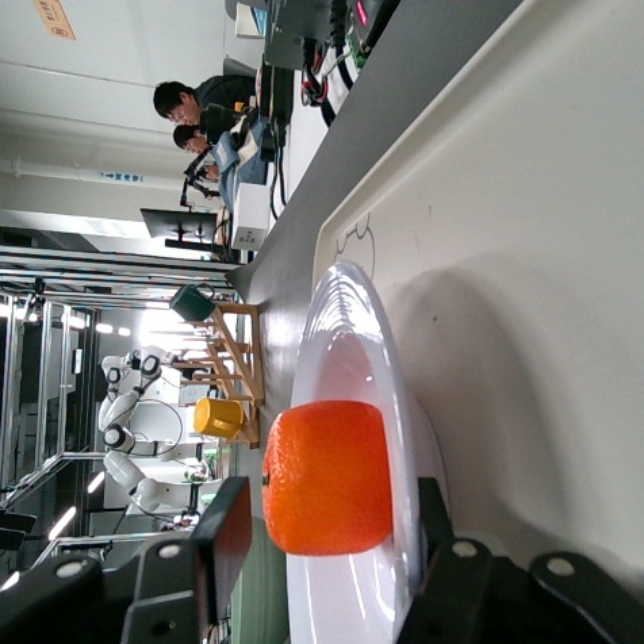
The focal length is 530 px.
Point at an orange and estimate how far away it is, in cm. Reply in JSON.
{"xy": [326, 476], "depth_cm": 20.7}
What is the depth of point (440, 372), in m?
0.203
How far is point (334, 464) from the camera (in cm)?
20.8
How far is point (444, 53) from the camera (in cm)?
22.8
